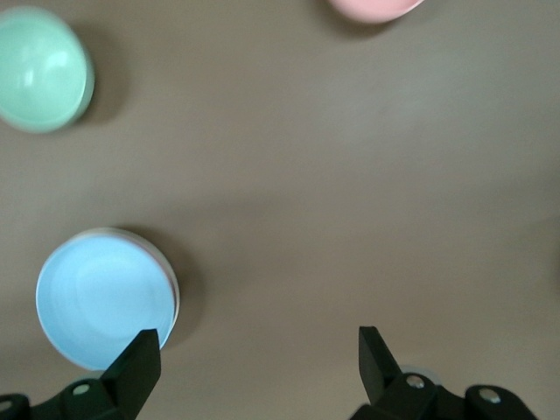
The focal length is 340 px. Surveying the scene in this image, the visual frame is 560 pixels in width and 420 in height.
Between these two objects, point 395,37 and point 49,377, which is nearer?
point 395,37

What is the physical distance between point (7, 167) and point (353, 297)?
54.1 cm

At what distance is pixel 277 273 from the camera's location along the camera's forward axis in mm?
498

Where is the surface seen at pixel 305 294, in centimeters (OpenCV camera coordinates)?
(3.5, 12.3, 50.2)

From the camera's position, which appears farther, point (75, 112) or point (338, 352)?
point (338, 352)

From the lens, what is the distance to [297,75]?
1.483 ft

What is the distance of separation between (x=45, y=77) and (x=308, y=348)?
52.7cm

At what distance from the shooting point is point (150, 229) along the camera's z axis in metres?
0.494

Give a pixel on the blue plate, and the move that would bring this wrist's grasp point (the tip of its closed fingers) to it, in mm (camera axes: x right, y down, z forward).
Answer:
(103,297), offset (-246, 65, 319)

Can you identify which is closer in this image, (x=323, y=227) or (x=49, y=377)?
(x=323, y=227)

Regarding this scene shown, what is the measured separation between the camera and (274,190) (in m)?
0.479

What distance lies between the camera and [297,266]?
49.6 cm

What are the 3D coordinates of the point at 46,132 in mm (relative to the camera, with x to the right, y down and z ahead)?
(-334, -112, 475)

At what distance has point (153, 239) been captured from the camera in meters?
0.497

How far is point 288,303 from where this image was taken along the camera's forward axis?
505mm

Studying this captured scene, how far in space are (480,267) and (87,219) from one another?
577 mm

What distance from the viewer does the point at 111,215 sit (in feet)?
1.615

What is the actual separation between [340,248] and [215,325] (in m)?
0.223
